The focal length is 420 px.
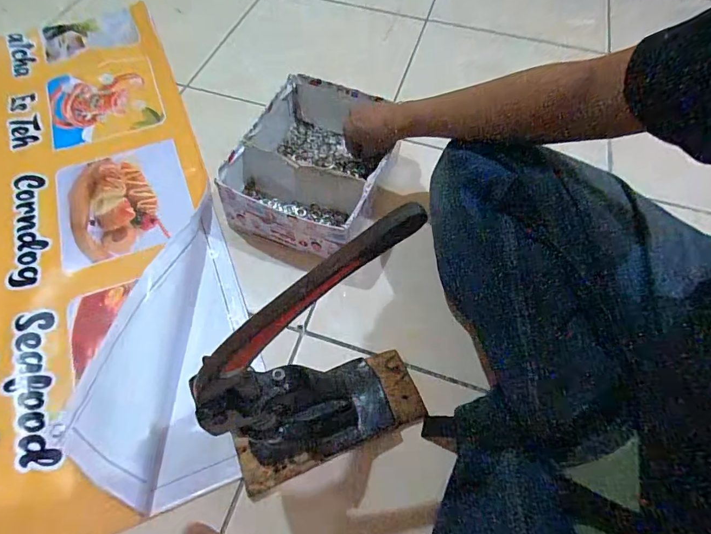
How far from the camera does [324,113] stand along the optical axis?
0.708 metres

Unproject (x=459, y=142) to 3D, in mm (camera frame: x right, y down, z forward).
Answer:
(131, -159, 529)

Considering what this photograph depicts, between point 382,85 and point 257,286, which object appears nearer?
point 257,286

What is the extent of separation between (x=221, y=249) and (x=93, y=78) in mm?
519

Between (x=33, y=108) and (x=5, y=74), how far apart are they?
142mm

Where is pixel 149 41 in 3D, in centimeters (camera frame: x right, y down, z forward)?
(-50.0, -54.8, 96.8)

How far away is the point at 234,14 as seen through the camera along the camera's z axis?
3.416 ft

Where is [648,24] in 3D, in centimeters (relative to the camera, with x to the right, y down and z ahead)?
(72.5, -60.5, 105.2)

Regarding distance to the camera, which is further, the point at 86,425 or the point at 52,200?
the point at 52,200

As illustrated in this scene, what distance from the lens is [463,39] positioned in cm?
102.8

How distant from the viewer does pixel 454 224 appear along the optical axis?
1.780 ft

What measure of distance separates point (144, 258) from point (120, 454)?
27.2 cm

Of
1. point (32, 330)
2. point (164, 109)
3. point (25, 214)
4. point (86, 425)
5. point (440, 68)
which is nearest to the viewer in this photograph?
point (86, 425)

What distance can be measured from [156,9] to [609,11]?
1.081 metres

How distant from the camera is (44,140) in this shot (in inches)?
29.00

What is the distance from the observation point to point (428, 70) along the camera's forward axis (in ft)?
3.590

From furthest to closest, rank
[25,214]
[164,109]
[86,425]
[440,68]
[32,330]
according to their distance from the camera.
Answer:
1. [440,68]
2. [164,109]
3. [25,214]
4. [32,330]
5. [86,425]

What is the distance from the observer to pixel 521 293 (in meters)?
0.503

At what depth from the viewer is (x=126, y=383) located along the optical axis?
0.486 m

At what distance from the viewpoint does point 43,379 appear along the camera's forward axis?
518mm

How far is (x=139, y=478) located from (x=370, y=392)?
26.7cm

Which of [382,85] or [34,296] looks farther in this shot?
[382,85]

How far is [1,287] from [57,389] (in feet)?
0.657
